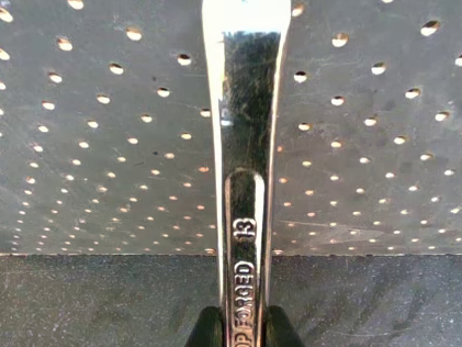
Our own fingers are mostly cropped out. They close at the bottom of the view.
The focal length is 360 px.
Query: my fingertips and the pegboard seen at column 439, row 131, less than 8 cm apart?
Result: No.
